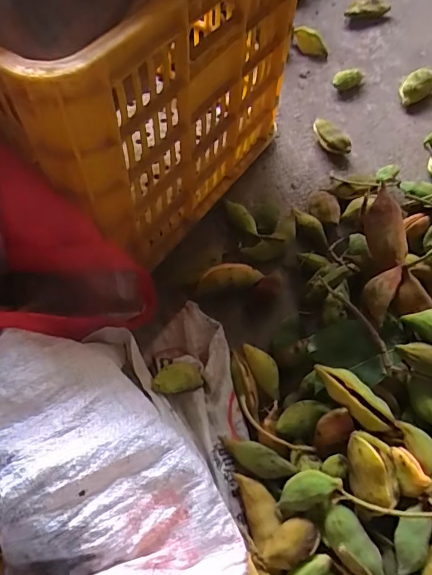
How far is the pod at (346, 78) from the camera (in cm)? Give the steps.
Opposite edges: (332, 83), (363, 75)
Physical size: about 5.5 cm
Size in pixels = sqrt((363 - 332)^2 + (83 - 75)^2) = 32 px
Focal length: about 440 px
Distance = focal length * physical size / size in pixels = 440 * 5.5 / 32 = 75.6 cm
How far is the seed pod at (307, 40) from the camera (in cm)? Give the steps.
Opposite edges: (292, 43), (324, 43)
Physical size: about 5.8 cm
Size in pixels = 324 - 292 = 32 px
Distance = focal length * physical size / size in pixels = 440 * 5.8 / 32 = 79.8 cm
